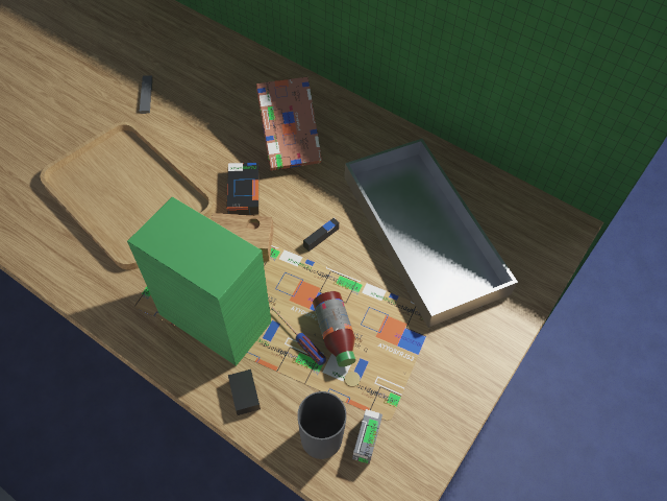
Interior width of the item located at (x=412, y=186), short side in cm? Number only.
15.4
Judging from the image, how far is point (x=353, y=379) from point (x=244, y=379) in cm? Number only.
17.5
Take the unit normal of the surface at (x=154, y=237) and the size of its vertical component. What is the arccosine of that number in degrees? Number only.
0
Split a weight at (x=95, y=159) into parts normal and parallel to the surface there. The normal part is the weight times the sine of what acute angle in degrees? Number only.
90
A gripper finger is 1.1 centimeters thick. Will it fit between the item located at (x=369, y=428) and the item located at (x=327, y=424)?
yes
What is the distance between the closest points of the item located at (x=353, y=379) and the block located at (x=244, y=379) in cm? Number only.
14.1
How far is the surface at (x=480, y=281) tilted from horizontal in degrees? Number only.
0
